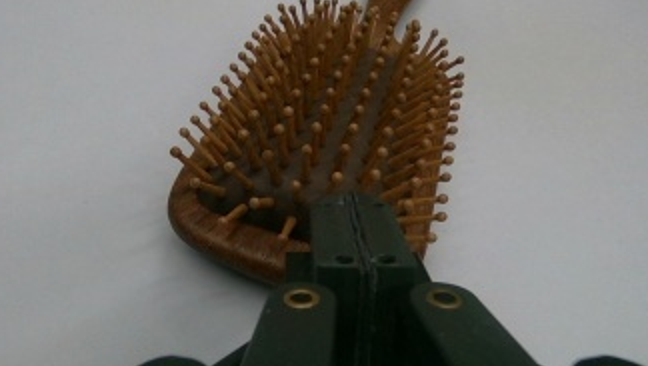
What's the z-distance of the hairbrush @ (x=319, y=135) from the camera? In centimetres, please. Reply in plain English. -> The hairbrush @ (x=319, y=135) has a depth from the camera of 13.5 centimetres.
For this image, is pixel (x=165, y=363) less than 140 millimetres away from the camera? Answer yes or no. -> Yes
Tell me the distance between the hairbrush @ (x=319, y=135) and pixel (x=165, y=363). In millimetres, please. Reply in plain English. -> As the crow flies, the hairbrush @ (x=319, y=135) to pixel (x=165, y=363) is 89 millimetres.
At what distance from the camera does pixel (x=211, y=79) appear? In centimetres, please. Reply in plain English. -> The distance from the camera to pixel (x=211, y=79) is 19.8 centimetres.
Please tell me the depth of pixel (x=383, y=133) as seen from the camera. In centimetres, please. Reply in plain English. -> Along the camera's viewing axis, pixel (x=383, y=133) is 14.2 centimetres out.
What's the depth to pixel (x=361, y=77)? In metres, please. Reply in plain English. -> Looking through the camera, pixel (x=361, y=77) is about 0.171 metres away.
